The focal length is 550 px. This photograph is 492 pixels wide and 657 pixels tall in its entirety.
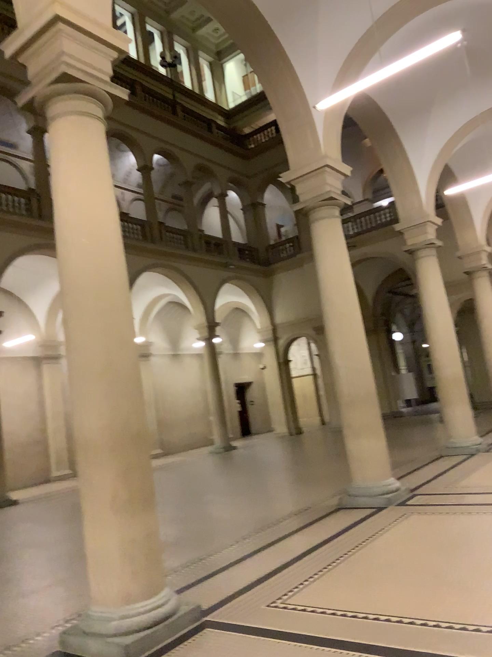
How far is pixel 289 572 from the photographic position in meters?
4.59

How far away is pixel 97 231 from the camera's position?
13.6 feet

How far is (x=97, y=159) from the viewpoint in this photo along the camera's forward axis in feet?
14.0

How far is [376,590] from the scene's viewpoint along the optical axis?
3963 millimetres

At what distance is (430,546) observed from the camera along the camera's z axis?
15.6 ft

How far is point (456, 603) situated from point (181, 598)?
2.03 m

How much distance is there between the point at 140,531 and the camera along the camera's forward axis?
384 cm

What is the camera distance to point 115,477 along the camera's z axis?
3.85 m

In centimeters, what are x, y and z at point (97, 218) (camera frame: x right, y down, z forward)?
(-113, -79, 418)

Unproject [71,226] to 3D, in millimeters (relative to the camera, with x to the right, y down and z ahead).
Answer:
(-1318, -727, 4160)

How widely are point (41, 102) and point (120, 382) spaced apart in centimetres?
236

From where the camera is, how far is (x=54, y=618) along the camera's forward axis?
4277mm

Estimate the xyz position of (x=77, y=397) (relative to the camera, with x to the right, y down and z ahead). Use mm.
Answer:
(-1220, 554, 3967)

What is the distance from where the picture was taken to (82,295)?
4031mm

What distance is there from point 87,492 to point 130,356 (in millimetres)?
1011

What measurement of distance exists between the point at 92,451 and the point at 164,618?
1.26 metres

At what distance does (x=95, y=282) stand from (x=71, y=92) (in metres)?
1.59
